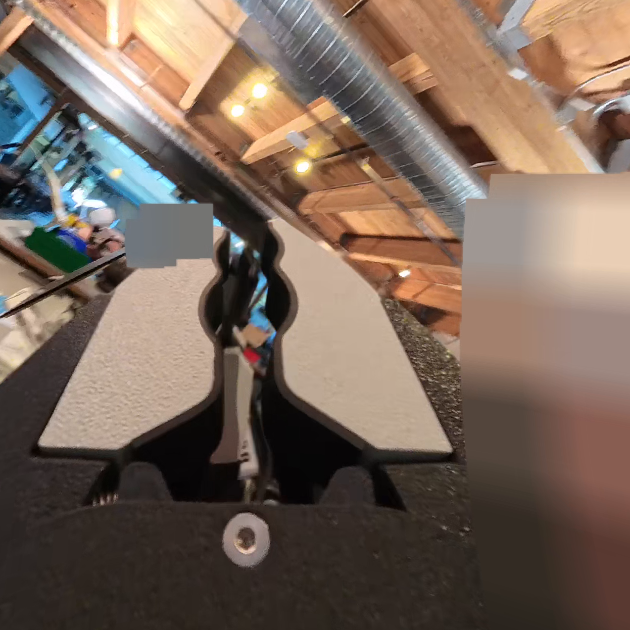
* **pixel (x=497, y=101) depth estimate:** 2.40 m
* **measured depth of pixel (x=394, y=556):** 0.06 m
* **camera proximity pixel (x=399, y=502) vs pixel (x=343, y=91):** pixel (x=399, y=502)
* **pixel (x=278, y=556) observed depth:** 0.05 m
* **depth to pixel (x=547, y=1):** 2.07 m
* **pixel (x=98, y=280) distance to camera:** 2.11 m
